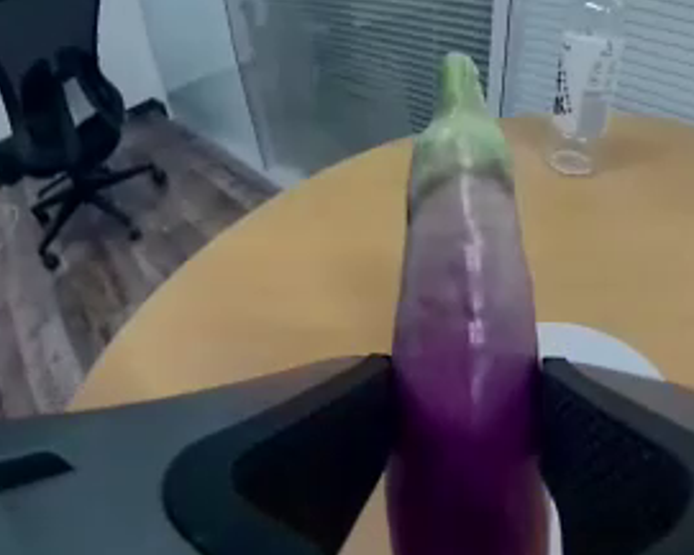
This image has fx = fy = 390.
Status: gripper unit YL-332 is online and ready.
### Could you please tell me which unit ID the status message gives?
YL-332

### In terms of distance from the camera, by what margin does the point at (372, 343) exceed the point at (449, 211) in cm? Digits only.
18.7

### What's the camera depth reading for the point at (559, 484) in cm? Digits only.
8.5

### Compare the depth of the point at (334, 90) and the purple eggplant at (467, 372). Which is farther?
point at (334, 90)

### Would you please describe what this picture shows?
A gripper is holding a purple eggplant with a green top over a round wooden table in an office-like room.

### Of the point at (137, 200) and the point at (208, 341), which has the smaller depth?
point at (208, 341)

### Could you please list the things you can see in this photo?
There is an eggplant held between gripper jaws, a round wooden table, a clear bottle, a white round object, a black office chair, a wood-look floor and window blinds.

